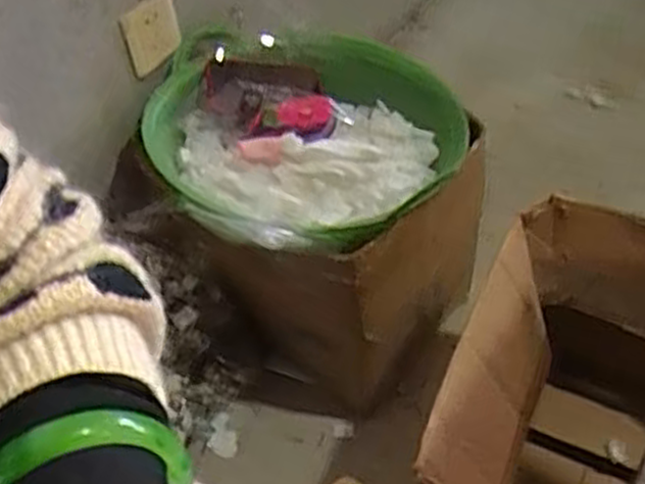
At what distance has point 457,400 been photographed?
2.517 ft

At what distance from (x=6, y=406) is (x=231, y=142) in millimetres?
817

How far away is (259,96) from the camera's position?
3.378 feet

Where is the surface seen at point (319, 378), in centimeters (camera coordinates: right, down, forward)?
(-0.3, 19.0, 112.4)

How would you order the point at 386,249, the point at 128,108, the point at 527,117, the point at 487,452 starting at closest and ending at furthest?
the point at 487,452
the point at 386,249
the point at 128,108
the point at 527,117

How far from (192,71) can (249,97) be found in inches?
3.99

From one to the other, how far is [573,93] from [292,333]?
0.777 metres

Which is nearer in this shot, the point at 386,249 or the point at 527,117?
the point at 386,249

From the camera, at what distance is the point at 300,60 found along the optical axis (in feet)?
3.652

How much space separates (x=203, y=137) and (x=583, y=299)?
520 millimetres

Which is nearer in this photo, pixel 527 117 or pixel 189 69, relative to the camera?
pixel 189 69

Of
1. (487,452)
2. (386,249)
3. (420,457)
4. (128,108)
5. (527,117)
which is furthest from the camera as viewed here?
(527,117)

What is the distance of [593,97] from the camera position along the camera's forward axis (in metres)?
1.461

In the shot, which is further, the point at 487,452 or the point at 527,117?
the point at 527,117

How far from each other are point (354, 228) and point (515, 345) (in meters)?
0.216

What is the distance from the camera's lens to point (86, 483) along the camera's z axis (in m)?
0.229

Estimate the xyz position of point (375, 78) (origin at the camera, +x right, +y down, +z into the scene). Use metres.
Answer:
(0.071, -0.221, 1.085)

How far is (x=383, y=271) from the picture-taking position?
873 mm

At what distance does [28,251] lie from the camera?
11.74 inches

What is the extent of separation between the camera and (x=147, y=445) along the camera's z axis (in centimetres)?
26.1

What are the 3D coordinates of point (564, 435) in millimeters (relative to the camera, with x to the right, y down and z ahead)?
(315, 251, 1035)

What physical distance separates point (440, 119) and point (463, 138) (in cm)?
6.4

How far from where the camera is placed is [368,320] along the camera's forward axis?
92.2 centimetres
